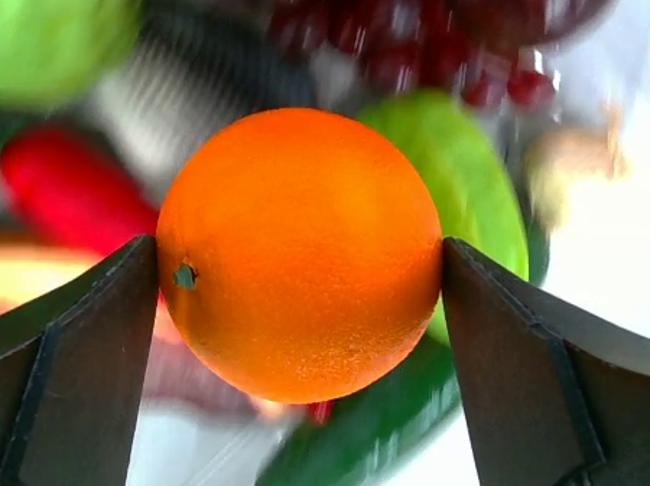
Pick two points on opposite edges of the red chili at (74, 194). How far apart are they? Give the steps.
Physical size ≈ 3.7 cm
Opposite edges: (45, 235), (104, 155)
Size in the image = √((104 - 45)² + (235 - 155)²) = 99 px
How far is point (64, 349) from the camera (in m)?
0.087
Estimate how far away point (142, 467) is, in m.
0.274
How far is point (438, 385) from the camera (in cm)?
22.4
